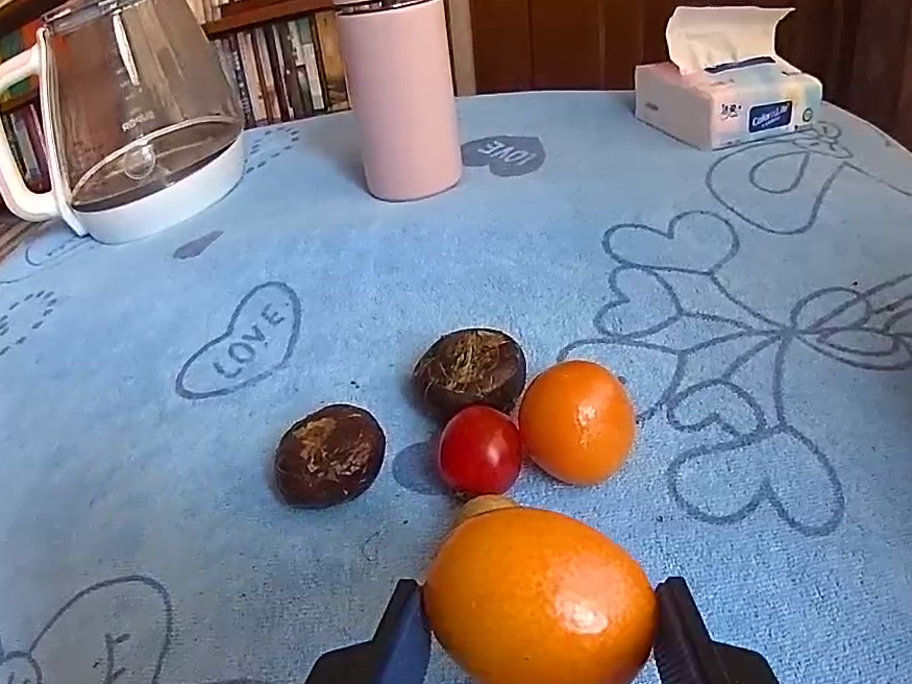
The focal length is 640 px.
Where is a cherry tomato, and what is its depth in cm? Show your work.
Pixel: (479, 453)
Edge pixels: (433, 458), (522, 445)
Size in pixels = sqrt((522 - 433)^2 + (458 - 445)^2) = 90 px
Real size ≈ 2.9 cm
Depth = focal length * real size / size in pixels = 640 * 2.9 / 90 = 20.6 cm
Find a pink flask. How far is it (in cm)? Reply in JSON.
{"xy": [397, 66], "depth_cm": 31.6}
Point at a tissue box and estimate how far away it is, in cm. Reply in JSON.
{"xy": [724, 91], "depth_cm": 38.8}
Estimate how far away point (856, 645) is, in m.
0.164
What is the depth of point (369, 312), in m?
0.286
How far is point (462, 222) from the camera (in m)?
0.336
